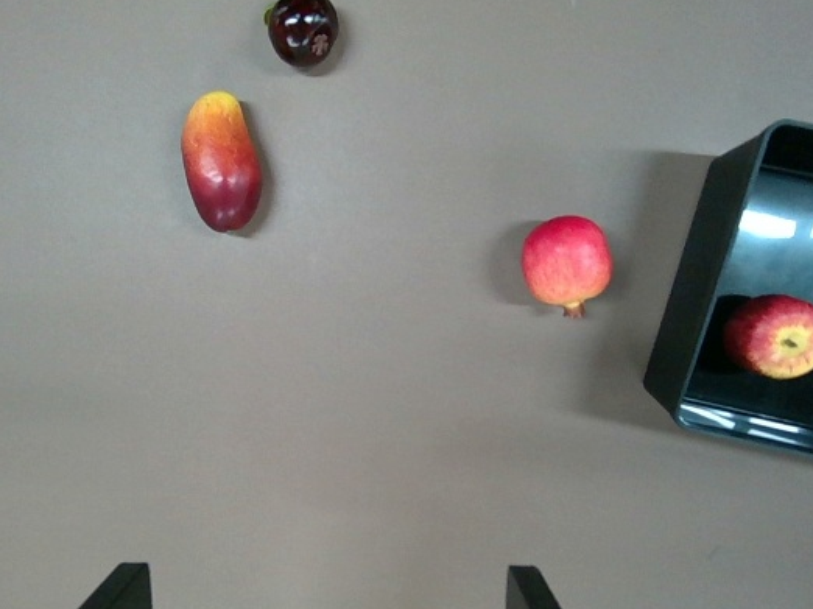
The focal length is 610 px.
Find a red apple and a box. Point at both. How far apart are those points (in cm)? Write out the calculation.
Red apple: pixel (774, 335), depth ≈ 49.8 cm
Box: pixel (774, 229), depth ≈ 54.4 cm
Offset across the image ≈ 10.4 cm
Depth offset = 54.4 − 49.8 = 4.6 cm
Distance = √(offset across the image² + depth offset²) = √(10.4² + 4.6²) = 11.4 cm
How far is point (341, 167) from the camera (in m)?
0.568
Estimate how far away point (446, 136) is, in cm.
55.3
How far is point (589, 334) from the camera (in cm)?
57.8
